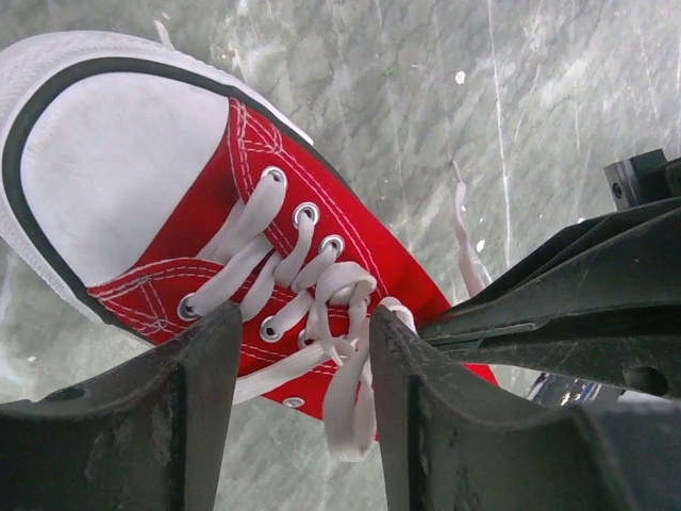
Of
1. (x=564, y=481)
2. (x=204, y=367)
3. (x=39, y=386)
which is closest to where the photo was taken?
(x=564, y=481)

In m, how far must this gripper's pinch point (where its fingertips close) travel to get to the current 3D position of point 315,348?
0.016

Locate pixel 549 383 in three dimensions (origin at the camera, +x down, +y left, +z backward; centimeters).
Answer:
(9.8, -15.9, -35.3)

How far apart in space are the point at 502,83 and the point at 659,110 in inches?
7.58

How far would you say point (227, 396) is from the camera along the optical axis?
0.125 metres

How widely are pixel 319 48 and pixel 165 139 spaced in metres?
0.095

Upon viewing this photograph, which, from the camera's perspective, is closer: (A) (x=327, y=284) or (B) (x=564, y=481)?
(B) (x=564, y=481)

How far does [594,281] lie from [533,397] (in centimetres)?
25.5

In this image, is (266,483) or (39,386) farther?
(266,483)

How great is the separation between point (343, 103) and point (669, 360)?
149 mm

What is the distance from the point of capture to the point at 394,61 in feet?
0.690

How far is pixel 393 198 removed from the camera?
0.743ft

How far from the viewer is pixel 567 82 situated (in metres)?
0.288

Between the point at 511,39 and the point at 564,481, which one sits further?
the point at 511,39

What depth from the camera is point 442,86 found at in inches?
9.04

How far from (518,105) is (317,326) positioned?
0.190m

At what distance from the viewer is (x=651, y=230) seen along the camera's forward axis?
0.349 ft

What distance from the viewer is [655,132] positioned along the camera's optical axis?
36.7 cm

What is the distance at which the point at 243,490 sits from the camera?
0.211 meters

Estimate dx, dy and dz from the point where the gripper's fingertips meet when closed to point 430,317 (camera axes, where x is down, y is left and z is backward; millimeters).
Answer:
(5, -45, -25)

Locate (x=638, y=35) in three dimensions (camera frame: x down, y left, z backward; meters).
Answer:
(-0.152, -0.206, -0.323)

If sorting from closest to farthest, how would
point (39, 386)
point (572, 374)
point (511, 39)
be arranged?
point (572, 374), point (39, 386), point (511, 39)

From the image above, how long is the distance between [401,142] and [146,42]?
12.9 cm

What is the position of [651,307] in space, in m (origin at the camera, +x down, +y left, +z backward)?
(0.012, -0.074, -0.111)

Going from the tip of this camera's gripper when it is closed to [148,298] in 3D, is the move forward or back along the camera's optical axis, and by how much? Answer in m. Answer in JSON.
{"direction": "back", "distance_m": 0.022}

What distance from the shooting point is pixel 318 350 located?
15.6cm

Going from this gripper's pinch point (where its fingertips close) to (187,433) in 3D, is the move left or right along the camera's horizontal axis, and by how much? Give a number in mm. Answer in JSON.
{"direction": "left", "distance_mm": 19}
